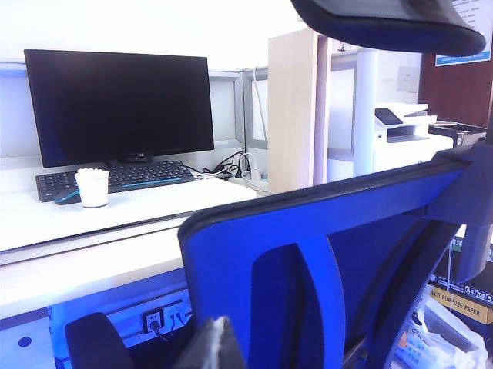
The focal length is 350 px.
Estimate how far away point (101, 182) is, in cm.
88.1
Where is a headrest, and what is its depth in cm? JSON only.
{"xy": [393, 23], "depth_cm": 29.3}
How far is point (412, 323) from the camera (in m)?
1.46
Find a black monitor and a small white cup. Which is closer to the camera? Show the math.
Black monitor: pixel (116, 104), depth ≈ 115.0 cm
Small white cup: pixel (93, 187), depth ≈ 87.6 cm
Comparison: 87.6 < 115.0
Answer: small white cup
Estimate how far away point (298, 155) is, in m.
1.07
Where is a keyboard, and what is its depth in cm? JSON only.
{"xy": [116, 177], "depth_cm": 111.7}
